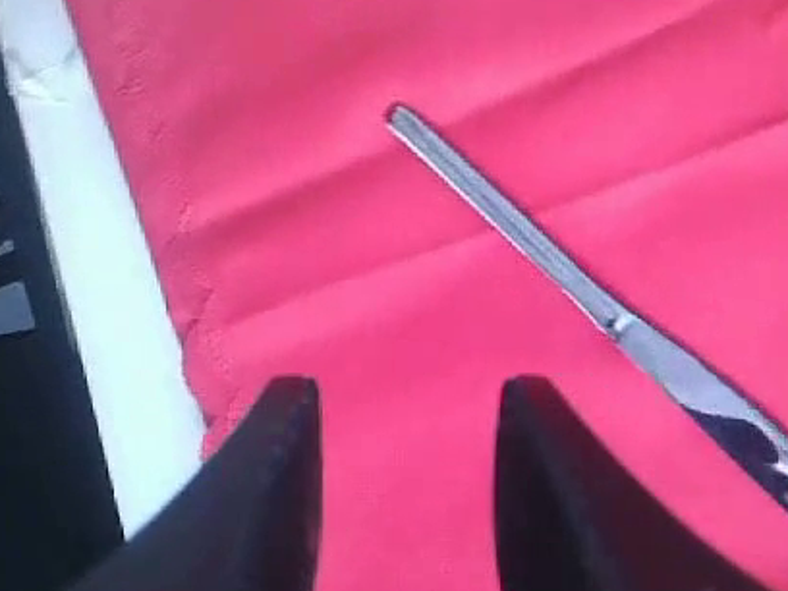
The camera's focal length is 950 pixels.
> Along the approach direction, how far must the gripper still advance to reach the knife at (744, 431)?
about 14.5 cm
> How far sideways must you move the gripper to be aligned with the knife?
right by 10.4 cm
